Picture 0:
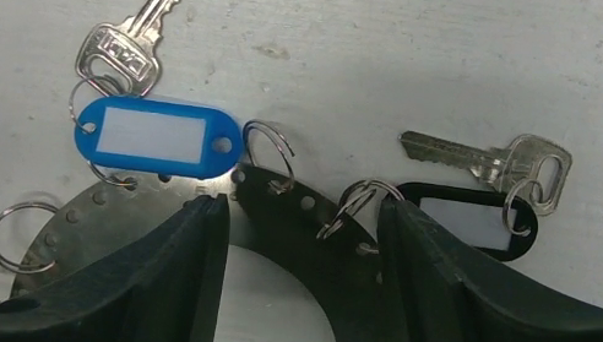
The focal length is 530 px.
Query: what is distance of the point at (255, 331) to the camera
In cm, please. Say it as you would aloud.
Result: Eighteen centimetres
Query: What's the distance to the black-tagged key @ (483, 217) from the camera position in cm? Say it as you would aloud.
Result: Seventeen centimetres
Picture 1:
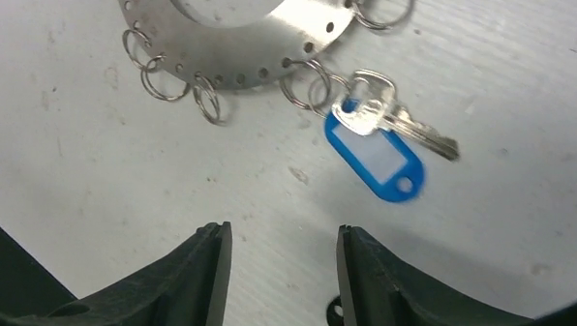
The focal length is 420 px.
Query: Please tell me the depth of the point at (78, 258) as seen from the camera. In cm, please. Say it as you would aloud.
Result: Twenty-seven centimetres
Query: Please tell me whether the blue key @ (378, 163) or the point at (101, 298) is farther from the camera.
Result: The blue key @ (378, 163)
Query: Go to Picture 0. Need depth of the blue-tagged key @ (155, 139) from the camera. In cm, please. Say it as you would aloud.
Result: Sixteen centimetres
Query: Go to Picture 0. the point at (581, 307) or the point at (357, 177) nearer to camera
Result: The point at (581, 307)
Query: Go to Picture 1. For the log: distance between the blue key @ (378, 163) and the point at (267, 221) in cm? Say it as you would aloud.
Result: Six centimetres
